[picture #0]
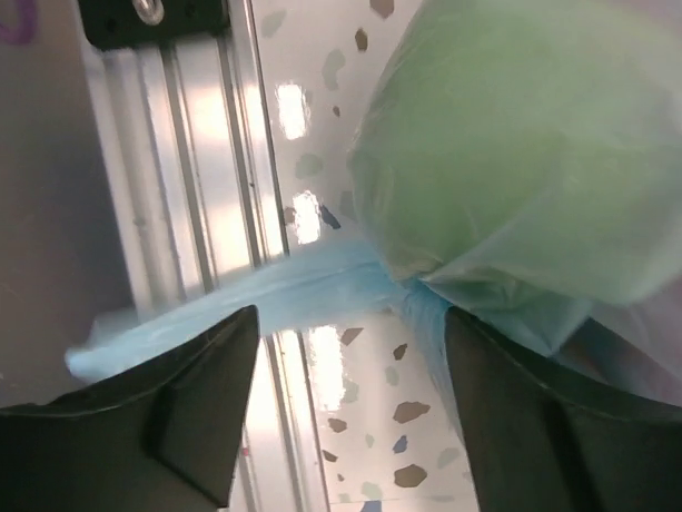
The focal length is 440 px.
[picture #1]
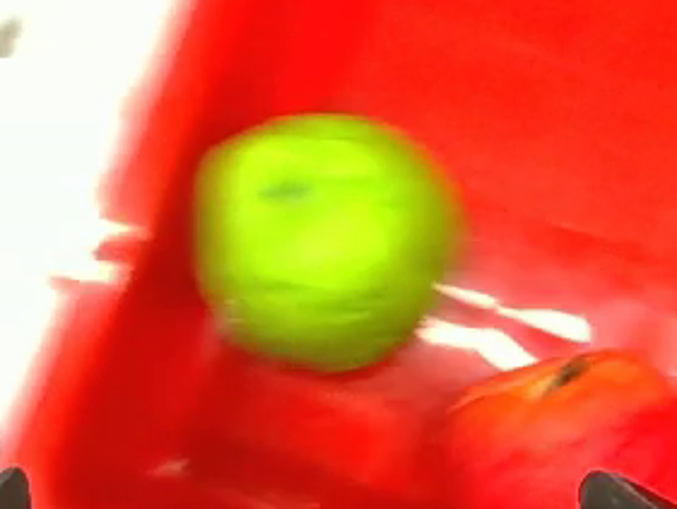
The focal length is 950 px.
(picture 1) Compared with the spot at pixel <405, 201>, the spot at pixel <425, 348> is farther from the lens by 52 mm.
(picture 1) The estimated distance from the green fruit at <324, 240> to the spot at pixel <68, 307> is 61 mm.
